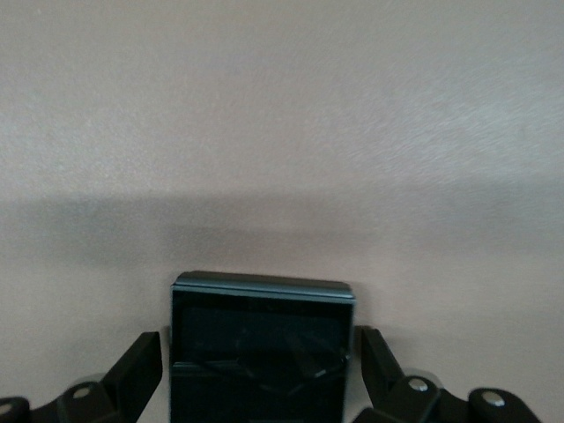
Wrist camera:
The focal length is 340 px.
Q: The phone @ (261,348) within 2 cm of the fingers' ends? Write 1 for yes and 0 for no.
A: 0
